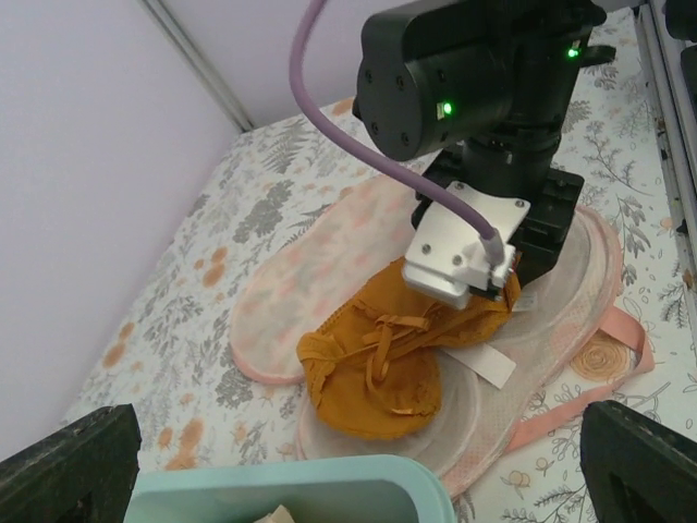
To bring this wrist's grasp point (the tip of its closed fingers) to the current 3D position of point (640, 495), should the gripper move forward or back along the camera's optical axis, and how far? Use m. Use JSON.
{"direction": "back", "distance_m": 0.018}

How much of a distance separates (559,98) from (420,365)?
8.36 inches

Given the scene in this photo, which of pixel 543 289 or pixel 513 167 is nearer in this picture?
pixel 513 167

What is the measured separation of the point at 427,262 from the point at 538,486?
17.1 cm

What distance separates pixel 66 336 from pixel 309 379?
46.1 centimetres

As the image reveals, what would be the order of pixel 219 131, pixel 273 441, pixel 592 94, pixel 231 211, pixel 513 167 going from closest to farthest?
pixel 513 167 < pixel 273 441 < pixel 592 94 < pixel 231 211 < pixel 219 131

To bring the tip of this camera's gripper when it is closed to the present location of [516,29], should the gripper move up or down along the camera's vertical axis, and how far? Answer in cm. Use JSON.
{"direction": "up", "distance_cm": 15.0}

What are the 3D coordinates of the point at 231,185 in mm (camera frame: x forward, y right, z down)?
(822, -204, -132)

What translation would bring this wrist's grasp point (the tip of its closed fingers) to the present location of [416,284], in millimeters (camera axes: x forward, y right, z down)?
(197, 40, -20)

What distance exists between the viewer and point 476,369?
0.380 meters

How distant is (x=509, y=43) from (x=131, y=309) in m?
0.666

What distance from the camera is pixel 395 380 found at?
0.362 metres

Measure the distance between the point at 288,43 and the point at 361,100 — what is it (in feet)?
2.125

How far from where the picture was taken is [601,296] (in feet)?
1.225

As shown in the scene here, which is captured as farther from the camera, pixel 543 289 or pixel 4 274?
pixel 4 274

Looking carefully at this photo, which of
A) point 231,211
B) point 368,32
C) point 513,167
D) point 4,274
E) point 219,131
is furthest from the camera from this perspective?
point 219,131

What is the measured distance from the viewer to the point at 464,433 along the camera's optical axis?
0.358 meters

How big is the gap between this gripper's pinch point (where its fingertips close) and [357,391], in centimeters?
27.1

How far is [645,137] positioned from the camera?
1.485 ft

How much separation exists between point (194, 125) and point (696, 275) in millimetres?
811

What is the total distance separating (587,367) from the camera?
345 mm

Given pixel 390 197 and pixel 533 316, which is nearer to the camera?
pixel 533 316

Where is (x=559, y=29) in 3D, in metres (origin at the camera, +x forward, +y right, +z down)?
(0.233, 0.105, -0.115)

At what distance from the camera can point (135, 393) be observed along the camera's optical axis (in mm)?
582

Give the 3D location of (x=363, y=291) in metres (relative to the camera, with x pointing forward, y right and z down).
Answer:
(0.435, 0.013, 0.028)

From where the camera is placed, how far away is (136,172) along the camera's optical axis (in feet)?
2.518

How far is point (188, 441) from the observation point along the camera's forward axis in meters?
0.489
